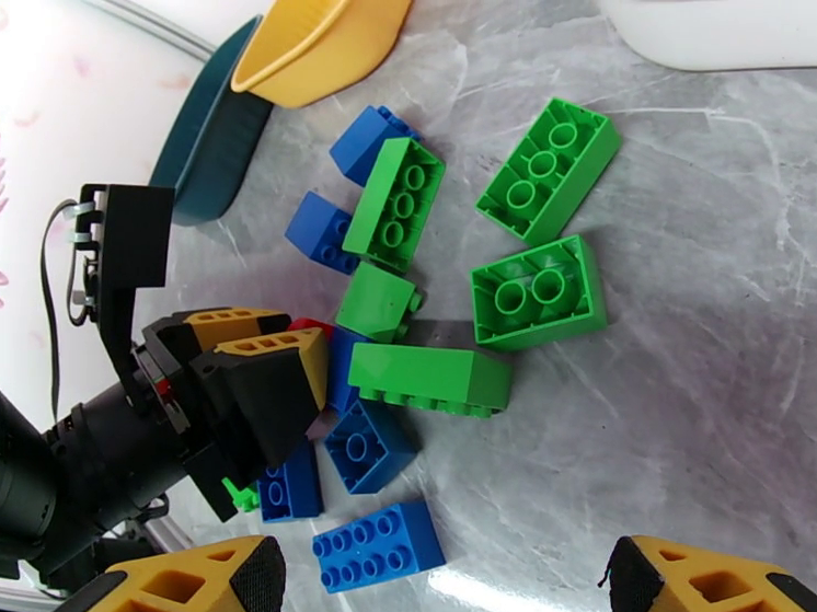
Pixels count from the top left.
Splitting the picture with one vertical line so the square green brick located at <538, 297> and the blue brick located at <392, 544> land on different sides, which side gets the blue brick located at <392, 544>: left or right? Left
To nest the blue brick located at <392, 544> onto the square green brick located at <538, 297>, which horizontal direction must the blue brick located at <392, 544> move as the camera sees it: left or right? Right
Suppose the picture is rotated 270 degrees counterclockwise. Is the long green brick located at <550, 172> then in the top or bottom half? Bottom
